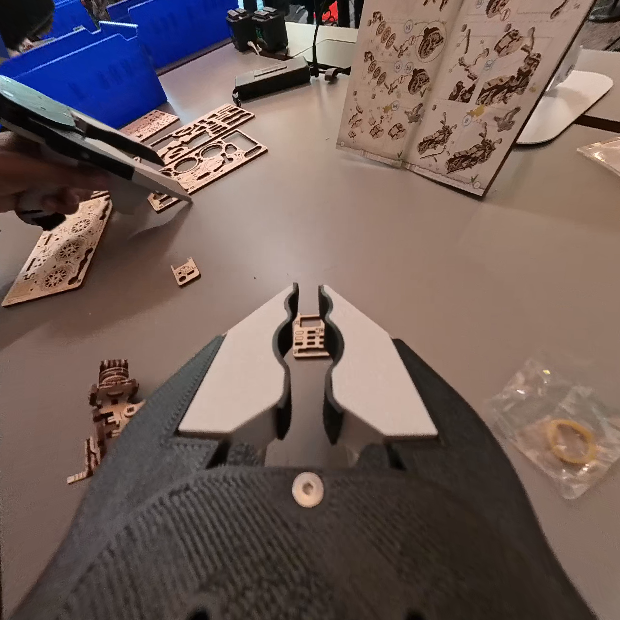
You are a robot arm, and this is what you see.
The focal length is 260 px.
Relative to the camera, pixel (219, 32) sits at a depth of 68.2 centimetres.
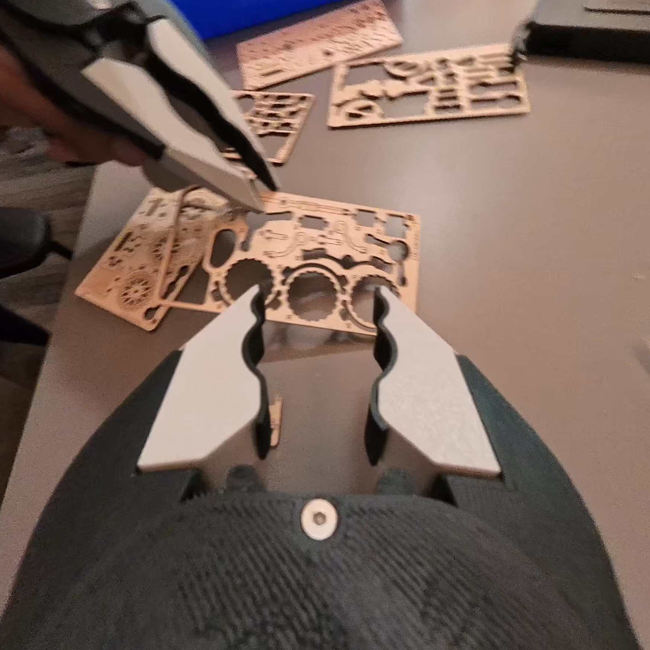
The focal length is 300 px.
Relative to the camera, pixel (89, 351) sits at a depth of 23.0 centimetres.
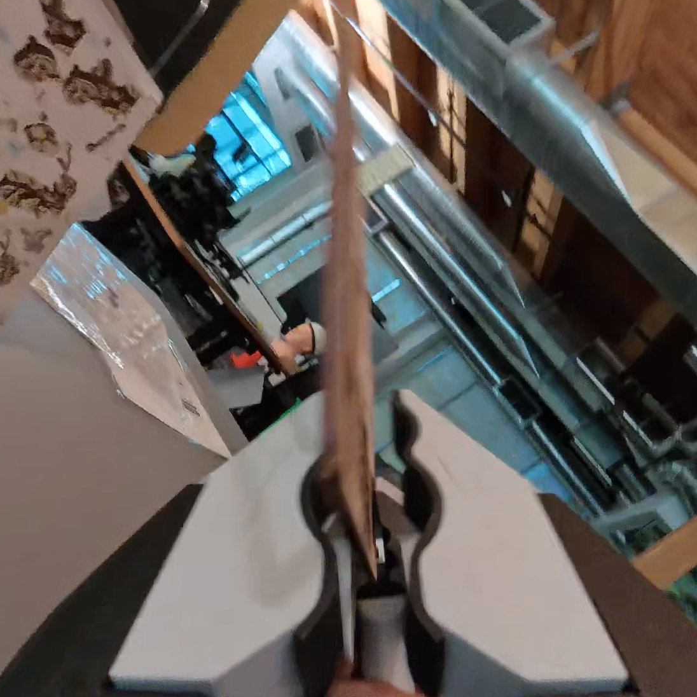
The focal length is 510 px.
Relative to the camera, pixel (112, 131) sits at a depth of 31.3 centimetres.
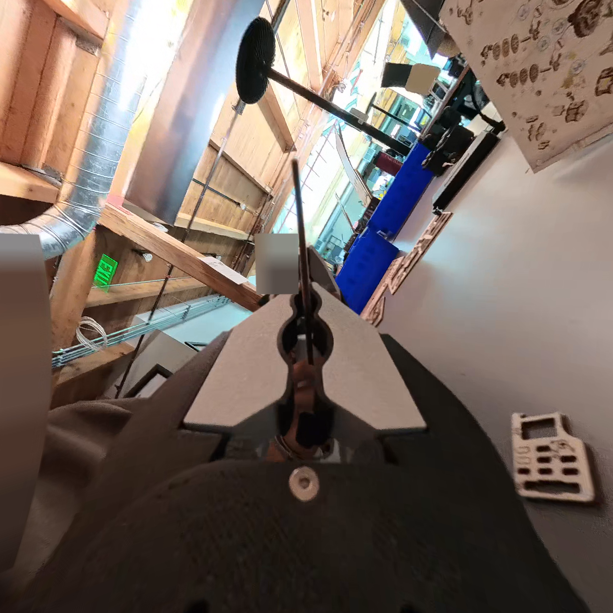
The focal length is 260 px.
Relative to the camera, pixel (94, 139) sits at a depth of 174.8 centimetres.
